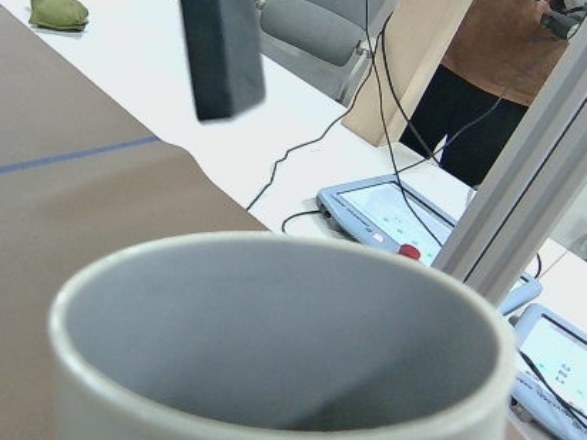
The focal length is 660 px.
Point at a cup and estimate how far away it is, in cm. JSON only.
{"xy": [222, 358], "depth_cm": 17.2}
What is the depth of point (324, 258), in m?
0.166
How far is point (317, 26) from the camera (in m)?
2.587
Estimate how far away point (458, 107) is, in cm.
159.3
